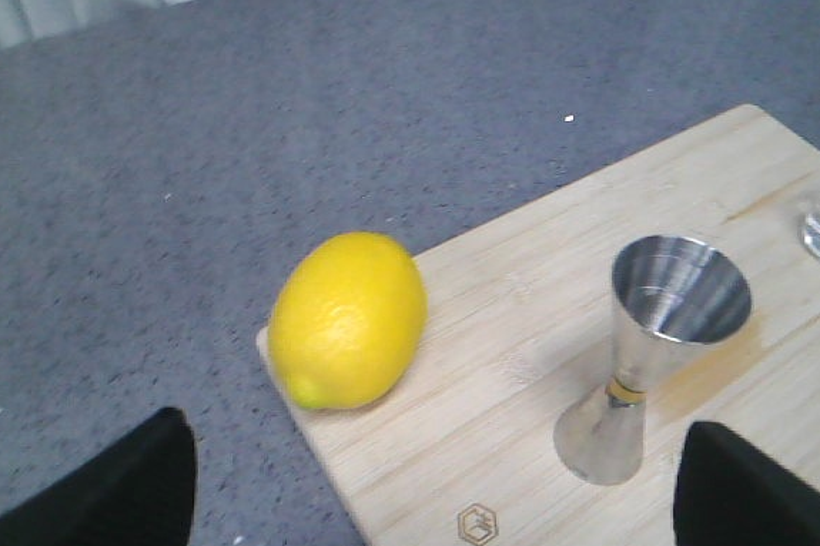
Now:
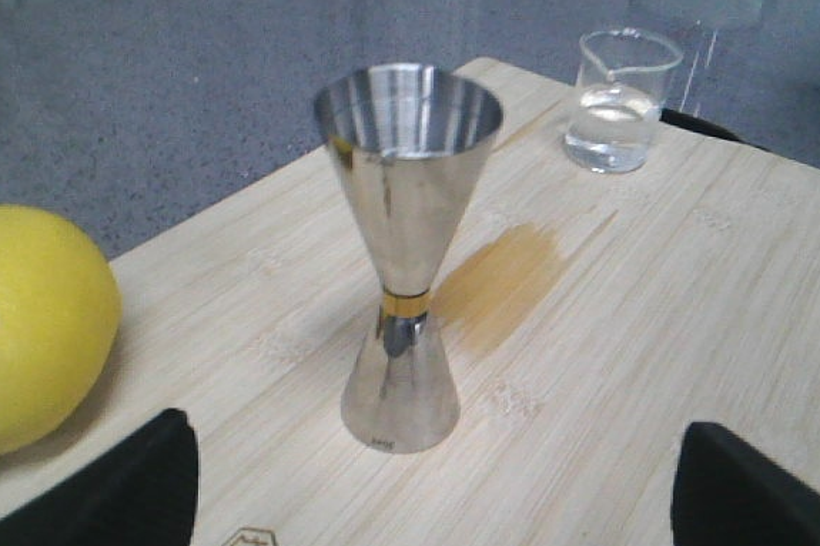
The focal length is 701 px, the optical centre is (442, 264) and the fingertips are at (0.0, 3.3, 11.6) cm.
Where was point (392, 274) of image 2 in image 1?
[625, 374]
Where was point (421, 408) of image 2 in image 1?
[615, 458]
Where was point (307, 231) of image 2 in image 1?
[555, 265]
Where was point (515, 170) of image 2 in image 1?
[746, 242]
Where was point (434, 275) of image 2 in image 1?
[656, 381]
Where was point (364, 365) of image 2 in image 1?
[580, 412]
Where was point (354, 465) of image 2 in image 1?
[557, 480]
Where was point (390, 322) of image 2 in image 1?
[610, 398]
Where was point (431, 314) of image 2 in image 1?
[643, 401]
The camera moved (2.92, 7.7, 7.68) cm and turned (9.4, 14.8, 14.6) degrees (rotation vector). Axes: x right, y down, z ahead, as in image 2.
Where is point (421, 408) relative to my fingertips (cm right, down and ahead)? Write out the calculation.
Match in image 1: (615, 458)
Lens distortion: small
Without the rotation = (615, 458) rotated by (-9.4, -14.8, -14.6) degrees = (495, 549)
Disparity in y = 549 - 408 = 141 px
Pixels from centre = 549 - 264 = 285 px
Depth = (focal length * move down - pixels from centre * move ahead) / disparity = (701 * 7.7 - 285 * 7.68) / 141 = (5397.7 - 2188.8) / 141 = 3208.9 / 141 = 22.8 cm
Right of the camera = (x - centre x) * depth / focal length = (421 - 442) * 22.8 / 701 = -0.7 cm
Down from the camera = (y - centre y) * depth / focal length = (408 - 264) * 22.8 / 701 = 4.7 cm
From the fingertips = (right, down, depth) - fingertips = (-0.7, 4.7, 22.8) - (0.0, 3.3, 11.6) = (-0.7, 1.4, 11.2) cm
Between the fingers? no
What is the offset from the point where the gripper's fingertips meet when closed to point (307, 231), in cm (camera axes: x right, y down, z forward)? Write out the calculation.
Match in image 1: (555, 265)
Lens distortion: small
Without the rotation = (555, 265) rotated by (-9.4, -14.8, -14.6) degrees = (386, 374)
Disparity in y = 374 - 231 = 143 px
Pixels from centre = 374 - 264 = 110 px
Depth = (focal length * move down - pixels from centre * move ahead) / disparity = (701 * 7.7 - 110 * 7.68) / 143 = (5397.7 - 844.8) / 143 = 4552.9 / 143 = 31.8 cm
Right of the camera = (x - centre x) * depth / focal length = (307 - 442) * 31.8 / 701 = -6.1 cm
Down from the camera = (y - centre y) * depth / focal length = (231 - 264) * 31.8 / 701 = -1.5 cm
From the fingertips = (right, down, depth) - fingertips = (-6.1, -1.5, 31.8) - (0.0, 3.3, 11.6) = (-6.1, -4.8, 20.2) cm
Between the fingers? no
